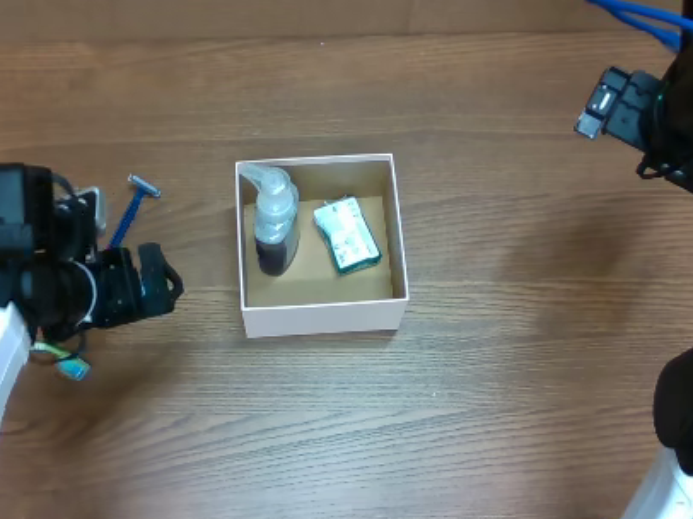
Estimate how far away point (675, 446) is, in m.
0.524
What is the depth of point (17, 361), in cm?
53.0
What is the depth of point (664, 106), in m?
0.666
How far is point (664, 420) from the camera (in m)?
0.545
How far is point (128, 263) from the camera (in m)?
0.700
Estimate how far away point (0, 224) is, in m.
0.591
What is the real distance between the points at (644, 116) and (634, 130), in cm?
1.8
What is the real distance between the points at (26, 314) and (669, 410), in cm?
45.2
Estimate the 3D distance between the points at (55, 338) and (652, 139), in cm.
56.8
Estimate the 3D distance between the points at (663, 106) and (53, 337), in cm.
57.5
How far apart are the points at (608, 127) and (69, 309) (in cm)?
50.7
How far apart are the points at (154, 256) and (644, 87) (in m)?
0.474
